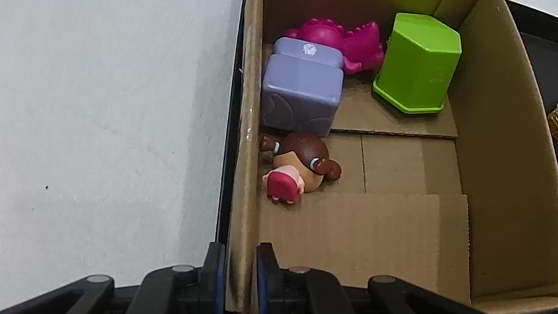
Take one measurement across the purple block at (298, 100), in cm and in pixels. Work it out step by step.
Actual span ≈ 3.9 cm
Edges: (293, 130), (307, 59)
Span in the image = sqrt((307 - 293)^2 + (130 - 59)^2) = 72 px
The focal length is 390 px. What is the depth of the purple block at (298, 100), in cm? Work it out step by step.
Depth = focal length * actual span / span in the image = 390 * 3.9 / 72 = 21.1 cm
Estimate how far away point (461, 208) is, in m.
0.207
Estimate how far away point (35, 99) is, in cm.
25.4
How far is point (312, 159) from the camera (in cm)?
20.2
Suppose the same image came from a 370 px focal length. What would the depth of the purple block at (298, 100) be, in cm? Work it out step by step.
Depth = focal length * actual span / span in the image = 370 * 3.9 / 72 = 20.0 cm
